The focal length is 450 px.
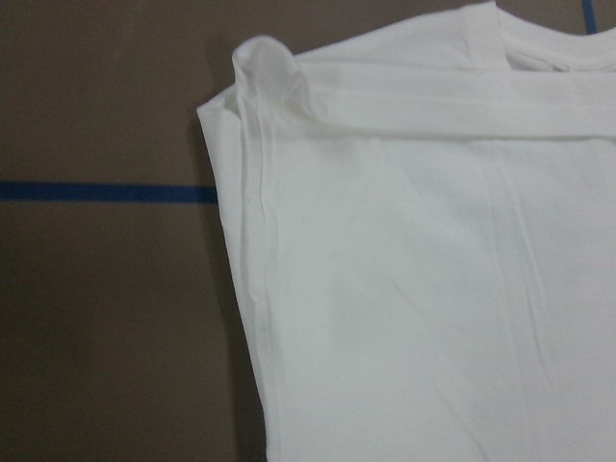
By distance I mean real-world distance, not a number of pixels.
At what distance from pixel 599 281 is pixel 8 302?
1.113 ft

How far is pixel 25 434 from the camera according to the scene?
204 millimetres

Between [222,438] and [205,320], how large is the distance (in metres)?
0.059

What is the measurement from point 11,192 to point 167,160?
0.077 m

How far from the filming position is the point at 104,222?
0.749 ft

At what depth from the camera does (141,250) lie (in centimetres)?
23.0

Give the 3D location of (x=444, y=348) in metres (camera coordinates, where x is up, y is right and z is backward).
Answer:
(-0.065, 0.077, -0.253)

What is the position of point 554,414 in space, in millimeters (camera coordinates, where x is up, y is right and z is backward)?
(-108, 147, -267)

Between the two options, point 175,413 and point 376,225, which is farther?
point 376,225

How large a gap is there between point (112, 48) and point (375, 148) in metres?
0.155

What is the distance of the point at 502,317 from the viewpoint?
0.266m

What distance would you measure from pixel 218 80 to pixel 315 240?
0.107 metres

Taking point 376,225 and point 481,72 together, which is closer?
point 376,225

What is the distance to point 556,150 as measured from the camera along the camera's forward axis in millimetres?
293

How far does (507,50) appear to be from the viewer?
0.294 m

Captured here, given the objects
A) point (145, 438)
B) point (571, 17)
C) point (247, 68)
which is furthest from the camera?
point (571, 17)

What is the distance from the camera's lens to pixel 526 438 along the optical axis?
25.9cm

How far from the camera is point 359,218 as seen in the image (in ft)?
0.815

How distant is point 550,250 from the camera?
28.0 centimetres

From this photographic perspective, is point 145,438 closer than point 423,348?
Yes

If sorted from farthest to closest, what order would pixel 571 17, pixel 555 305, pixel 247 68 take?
pixel 571 17 → pixel 555 305 → pixel 247 68

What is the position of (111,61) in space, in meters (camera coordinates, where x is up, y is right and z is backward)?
(0.094, -0.107, -0.243)
